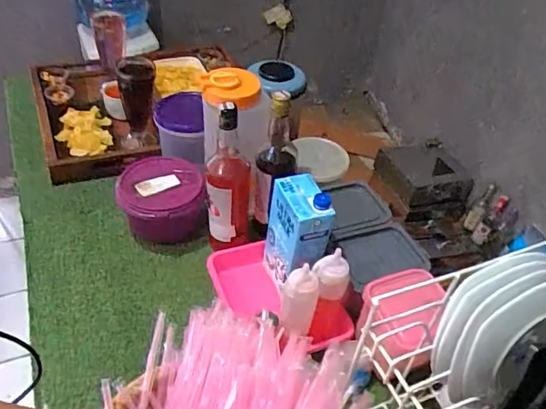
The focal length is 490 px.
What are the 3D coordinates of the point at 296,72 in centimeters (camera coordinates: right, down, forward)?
(4.7, -25.9, 96.0)

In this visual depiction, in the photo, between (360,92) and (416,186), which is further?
(360,92)

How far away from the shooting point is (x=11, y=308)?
205.9cm

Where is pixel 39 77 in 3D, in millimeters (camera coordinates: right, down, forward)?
(-574, -312, 1198)

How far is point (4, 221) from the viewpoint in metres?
2.359

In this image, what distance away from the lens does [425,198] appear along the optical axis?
6.734 ft

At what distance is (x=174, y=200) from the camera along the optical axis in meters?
0.837

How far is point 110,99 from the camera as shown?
1.129 metres

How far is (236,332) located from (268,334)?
40mm

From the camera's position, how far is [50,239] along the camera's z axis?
34.82 inches

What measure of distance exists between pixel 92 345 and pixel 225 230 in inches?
11.03

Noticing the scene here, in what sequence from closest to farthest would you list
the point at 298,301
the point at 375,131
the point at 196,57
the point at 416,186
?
the point at 298,301, the point at 196,57, the point at 416,186, the point at 375,131

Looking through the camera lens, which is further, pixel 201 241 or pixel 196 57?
pixel 196 57

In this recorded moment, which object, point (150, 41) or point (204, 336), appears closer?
point (204, 336)

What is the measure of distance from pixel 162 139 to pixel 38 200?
0.273 meters

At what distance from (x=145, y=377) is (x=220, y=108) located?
0.388 meters

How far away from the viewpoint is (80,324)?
76.1cm

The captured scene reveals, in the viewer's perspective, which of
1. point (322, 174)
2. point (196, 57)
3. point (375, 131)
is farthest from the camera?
point (375, 131)

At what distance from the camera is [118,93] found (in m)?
1.100

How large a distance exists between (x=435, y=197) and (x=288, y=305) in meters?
1.578

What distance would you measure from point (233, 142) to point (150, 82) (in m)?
0.298

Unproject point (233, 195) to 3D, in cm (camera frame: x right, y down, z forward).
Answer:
(-6.8, -1.6, 82.7)

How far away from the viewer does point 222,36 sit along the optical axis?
2.821m
